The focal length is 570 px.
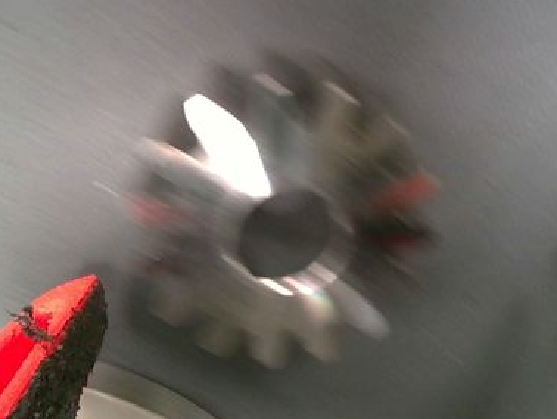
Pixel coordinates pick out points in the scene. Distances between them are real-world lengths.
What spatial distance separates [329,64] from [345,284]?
0.136 feet

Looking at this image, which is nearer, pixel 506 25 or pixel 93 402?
pixel 506 25

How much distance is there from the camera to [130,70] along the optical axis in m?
0.092

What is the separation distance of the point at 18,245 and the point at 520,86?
9.5cm

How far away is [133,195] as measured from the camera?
101 mm

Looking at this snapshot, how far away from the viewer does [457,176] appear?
0.105 metres

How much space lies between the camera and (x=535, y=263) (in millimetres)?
116

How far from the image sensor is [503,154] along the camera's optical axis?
10.4 centimetres

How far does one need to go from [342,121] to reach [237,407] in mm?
66

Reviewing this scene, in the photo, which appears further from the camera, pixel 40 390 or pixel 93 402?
pixel 93 402

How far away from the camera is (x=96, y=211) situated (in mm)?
102

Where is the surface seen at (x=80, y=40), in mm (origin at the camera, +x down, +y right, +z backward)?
(-27, -32, -89)

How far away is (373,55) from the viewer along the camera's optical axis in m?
0.094

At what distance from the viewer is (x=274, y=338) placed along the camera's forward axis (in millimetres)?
109

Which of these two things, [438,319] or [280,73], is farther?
[438,319]

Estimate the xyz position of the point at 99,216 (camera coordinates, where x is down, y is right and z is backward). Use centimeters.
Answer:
(0.1, -3.2, -10.2)
